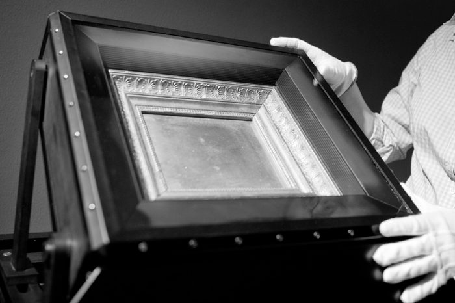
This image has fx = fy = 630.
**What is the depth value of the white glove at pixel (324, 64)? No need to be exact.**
Around 1.14m.

